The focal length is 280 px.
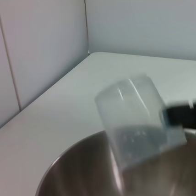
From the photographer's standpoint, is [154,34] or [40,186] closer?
[40,186]

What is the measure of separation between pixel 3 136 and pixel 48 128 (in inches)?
3.08

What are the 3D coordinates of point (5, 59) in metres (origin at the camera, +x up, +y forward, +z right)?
(0.070, 0.524, -0.167)

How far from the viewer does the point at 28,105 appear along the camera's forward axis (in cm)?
59.7

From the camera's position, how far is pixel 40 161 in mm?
444

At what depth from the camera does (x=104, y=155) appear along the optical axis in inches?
13.70

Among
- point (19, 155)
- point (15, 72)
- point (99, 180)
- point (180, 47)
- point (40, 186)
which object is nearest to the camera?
point (40, 186)

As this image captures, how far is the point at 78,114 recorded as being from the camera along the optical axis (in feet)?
1.822

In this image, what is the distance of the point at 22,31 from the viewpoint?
558 mm

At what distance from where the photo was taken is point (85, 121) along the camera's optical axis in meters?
0.532

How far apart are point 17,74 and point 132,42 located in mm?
386

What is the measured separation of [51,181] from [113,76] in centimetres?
44.4

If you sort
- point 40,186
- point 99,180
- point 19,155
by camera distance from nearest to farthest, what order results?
point 40,186 → point 99,180 → point 19,155

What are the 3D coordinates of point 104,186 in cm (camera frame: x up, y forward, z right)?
(-11.0, 34.8, 0.8)

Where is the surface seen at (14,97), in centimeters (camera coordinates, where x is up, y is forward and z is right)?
(0.1, 56.2, -16.4)

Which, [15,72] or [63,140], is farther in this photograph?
[15,72]

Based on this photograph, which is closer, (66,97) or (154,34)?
(66,97)

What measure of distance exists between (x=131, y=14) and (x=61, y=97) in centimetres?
33.1

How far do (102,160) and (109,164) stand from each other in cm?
1.1

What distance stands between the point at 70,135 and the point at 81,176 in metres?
0.172

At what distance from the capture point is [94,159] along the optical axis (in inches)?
13.38

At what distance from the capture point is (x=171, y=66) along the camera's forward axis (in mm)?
729

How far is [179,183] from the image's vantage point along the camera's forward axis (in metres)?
0.345
